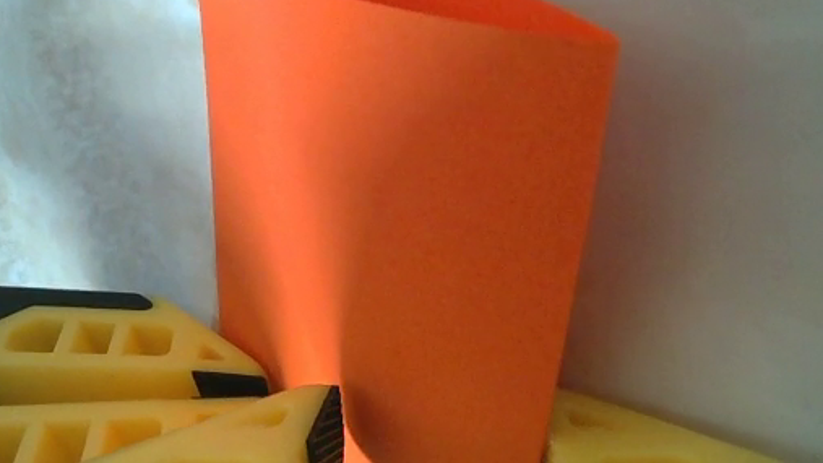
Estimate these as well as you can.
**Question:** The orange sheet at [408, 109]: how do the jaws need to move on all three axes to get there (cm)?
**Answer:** 0.2 cm left; 4.6 cm up; 0.3 cm forward.

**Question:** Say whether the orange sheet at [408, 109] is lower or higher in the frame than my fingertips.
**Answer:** Higher.

